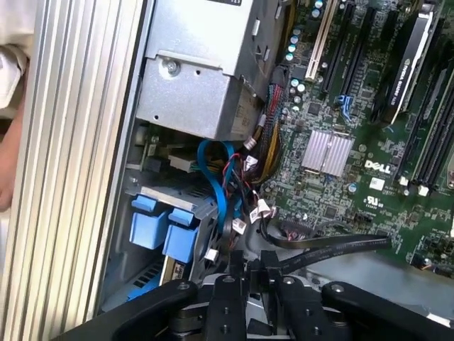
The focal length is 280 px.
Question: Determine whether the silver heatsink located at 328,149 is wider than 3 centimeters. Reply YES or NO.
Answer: YES

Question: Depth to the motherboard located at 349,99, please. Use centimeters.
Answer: roughly 28.3 centimeters

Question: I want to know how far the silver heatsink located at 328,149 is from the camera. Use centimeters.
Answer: roughly 30.0 centimeters

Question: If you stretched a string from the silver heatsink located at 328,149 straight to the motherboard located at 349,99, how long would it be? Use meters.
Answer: roughly 0.055 meters

